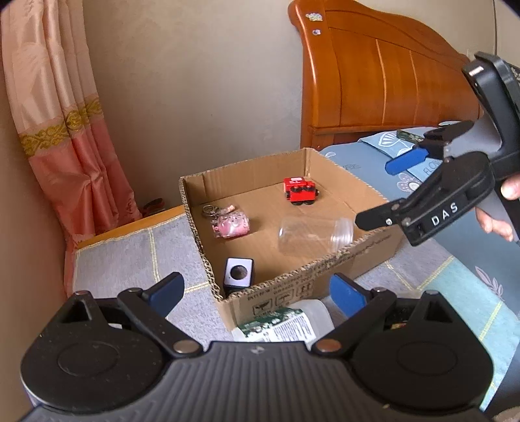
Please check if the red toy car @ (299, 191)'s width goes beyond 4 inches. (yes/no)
No
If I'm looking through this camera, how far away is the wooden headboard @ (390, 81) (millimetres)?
810 millimetres
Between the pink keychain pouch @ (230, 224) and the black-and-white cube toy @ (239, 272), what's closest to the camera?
The black-and-white cube toy
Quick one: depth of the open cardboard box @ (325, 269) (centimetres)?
23.6 centimetres
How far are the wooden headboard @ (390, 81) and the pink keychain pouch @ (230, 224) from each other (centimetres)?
98.0 centimetres
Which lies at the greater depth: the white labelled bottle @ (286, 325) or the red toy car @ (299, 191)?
The red toy car
